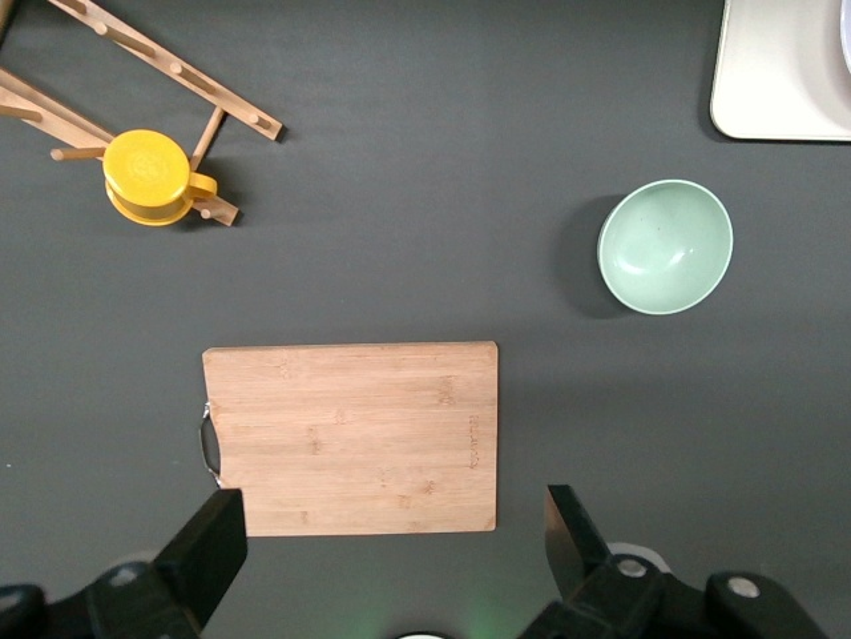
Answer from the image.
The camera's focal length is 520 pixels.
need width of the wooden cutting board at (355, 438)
That'd be about 325 millimetres.
